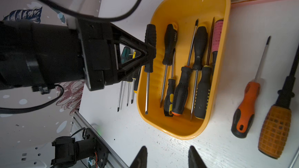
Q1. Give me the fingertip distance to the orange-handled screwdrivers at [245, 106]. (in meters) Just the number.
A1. 0.149

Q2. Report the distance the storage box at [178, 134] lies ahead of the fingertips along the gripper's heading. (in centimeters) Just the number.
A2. 7.4

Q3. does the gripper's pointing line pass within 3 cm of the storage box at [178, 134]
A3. No

